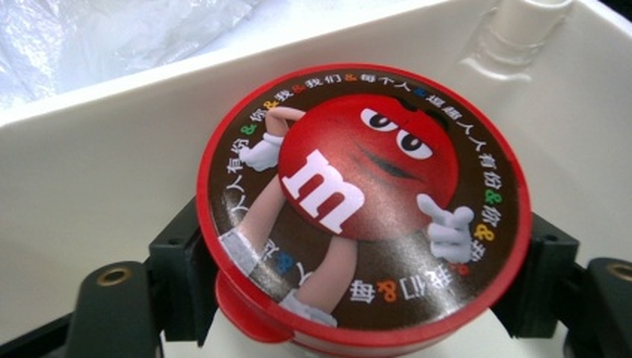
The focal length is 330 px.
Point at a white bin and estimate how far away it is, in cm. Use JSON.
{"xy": [112, 163], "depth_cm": 8.2}
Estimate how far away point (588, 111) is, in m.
0.10
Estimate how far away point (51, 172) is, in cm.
7.6
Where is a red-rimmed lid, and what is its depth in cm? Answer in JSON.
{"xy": [365, 208], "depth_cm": 5.0}
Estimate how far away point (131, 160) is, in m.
0.08
